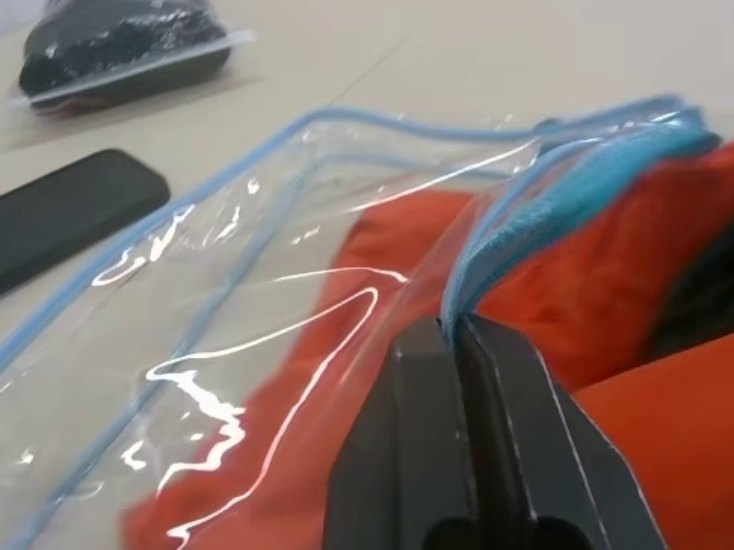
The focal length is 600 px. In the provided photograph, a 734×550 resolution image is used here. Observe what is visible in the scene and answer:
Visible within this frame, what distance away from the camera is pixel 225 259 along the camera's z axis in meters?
0.29

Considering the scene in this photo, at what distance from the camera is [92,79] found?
402 mm

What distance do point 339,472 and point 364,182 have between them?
0.849 feet

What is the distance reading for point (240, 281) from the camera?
27.0 cm

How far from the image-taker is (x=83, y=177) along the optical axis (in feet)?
1.18

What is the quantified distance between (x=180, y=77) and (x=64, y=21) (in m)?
0.08

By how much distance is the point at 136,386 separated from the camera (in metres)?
0.23

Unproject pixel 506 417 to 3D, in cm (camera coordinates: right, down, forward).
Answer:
(1.6, 1.6, 6.6)

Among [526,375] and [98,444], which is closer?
[526,375]

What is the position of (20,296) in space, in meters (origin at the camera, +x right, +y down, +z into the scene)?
(-0.169, 0.011, 0.294)

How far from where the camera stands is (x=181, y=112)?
424mm

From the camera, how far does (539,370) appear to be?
0.07 metres

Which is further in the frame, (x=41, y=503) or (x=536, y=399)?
(x=41, y=503)

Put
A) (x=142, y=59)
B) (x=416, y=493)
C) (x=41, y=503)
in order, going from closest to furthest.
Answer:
(x=416, y=493) → (x=41, y=503) → (x=142, y=59)

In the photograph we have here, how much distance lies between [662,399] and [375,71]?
36.9 centimetres

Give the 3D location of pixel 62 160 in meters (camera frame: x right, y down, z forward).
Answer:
(-0.197, -0.074, 0.392)

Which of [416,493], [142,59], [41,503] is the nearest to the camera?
[416,493]

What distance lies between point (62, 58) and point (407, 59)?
0.23 metres

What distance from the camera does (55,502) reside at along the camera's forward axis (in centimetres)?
20.1

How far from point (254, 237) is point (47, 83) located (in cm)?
21.4

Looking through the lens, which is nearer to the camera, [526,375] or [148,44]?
[526,375]

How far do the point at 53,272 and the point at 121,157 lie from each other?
0.335 feet

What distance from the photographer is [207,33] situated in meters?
0.42
